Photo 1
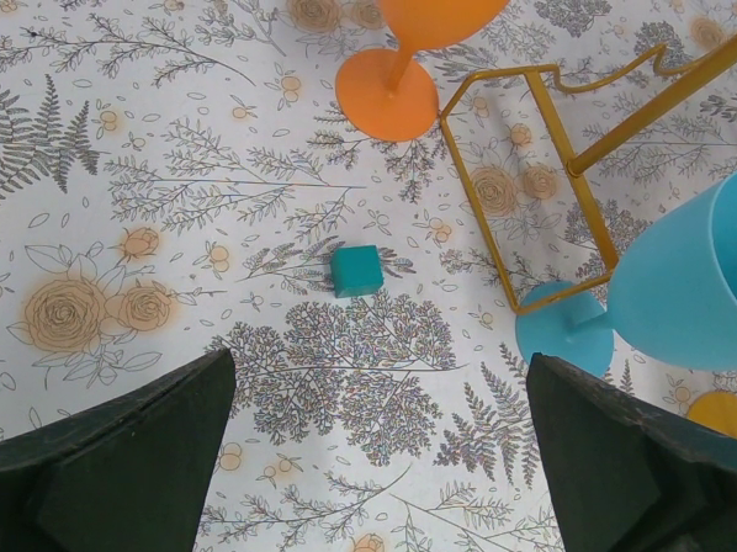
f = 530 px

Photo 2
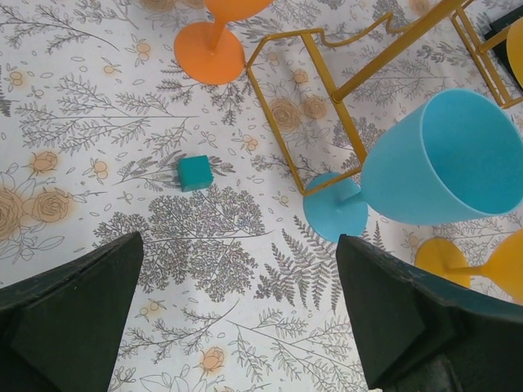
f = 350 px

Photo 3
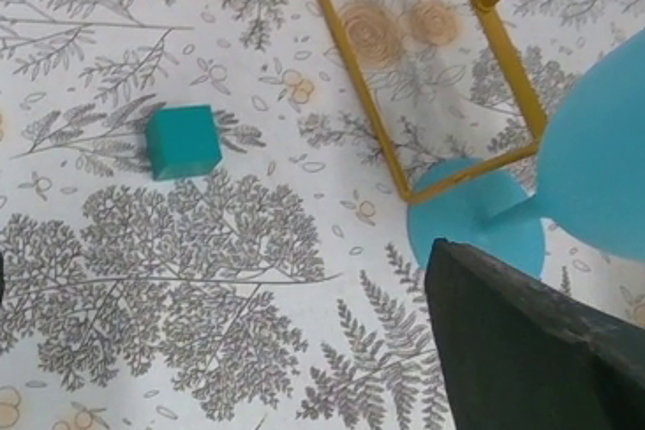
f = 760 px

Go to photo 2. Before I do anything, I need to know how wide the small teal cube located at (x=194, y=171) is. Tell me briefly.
Close to 1.2 inches.

